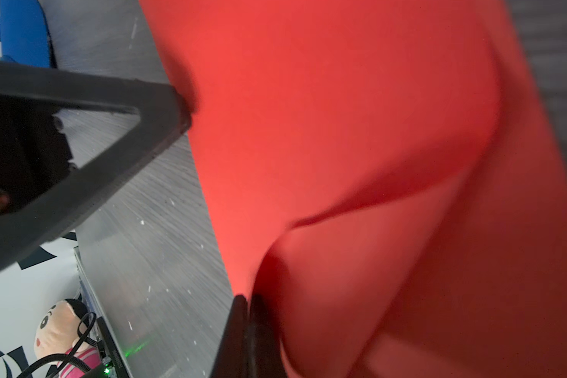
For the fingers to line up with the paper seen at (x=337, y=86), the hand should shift 19 mm right.
